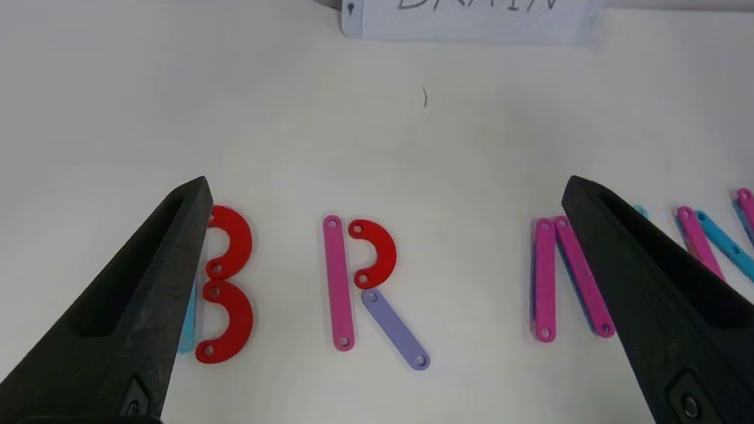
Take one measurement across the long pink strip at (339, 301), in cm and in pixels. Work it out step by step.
Physical span ≈ 12.9 cm
Edges: (332, 215), (344, 350)
Span in the image = √((344 - 332)² + (350 - 215)²) = 136 px
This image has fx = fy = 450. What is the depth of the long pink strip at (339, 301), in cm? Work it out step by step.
Distance from the camera = focal length · physical span / span in the image = 450 · 12.9 / 136 = 42.7 cm
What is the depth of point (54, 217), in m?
0.408
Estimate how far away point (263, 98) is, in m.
0.496
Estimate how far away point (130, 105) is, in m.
0.466
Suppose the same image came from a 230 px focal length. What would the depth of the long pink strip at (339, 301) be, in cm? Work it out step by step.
Distance from the camera = focal length · physical span / span in the image = 230 · 12.9 / 136 = 21.8 cm
